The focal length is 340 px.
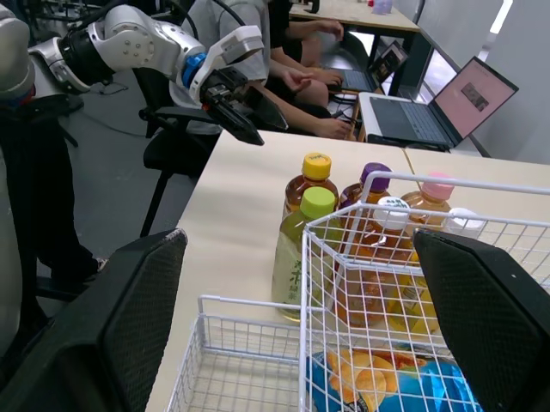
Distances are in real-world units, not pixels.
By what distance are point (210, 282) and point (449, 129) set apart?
1.084 meters

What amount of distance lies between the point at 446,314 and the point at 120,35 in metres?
0.421

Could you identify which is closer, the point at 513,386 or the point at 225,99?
the point at 513,386

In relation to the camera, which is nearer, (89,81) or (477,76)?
(89,81)

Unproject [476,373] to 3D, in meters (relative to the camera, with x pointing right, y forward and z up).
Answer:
(0.045, 0.074, -0.037)

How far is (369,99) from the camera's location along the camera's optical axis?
1366 mm

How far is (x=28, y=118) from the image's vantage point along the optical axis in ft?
1.277

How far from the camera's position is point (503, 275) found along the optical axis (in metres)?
0.070

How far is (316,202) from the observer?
307 millimetres

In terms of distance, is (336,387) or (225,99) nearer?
(336,387)

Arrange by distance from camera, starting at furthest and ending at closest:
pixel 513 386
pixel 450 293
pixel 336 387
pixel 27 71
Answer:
pixel 27 71 > pixel 336 387 > pixel 450 293 > pixel 513 386

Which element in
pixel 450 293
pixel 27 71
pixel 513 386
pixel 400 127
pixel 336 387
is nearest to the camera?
pixel 513 386

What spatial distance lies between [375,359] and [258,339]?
13.1 cm

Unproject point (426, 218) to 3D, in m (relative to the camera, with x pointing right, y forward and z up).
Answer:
(0.150, 0.329, -0.010)

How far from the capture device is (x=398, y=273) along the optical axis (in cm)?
26.7

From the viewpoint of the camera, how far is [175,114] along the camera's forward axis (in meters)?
0.977

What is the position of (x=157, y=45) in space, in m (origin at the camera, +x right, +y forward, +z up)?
(-0.139, 0.398, 0.194)

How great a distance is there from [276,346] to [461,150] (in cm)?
100.8

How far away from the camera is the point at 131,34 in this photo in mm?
376

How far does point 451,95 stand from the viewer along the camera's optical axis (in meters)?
1.253

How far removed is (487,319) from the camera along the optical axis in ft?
0.231

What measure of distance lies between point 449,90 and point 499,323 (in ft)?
4.775

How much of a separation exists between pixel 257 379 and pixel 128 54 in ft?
1.261
